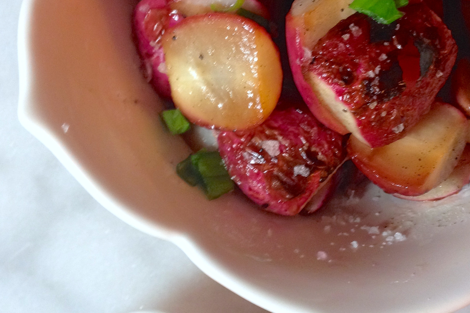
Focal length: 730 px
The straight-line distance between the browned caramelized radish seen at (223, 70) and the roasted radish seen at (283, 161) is 2 cm.
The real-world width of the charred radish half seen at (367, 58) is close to 3 cm.
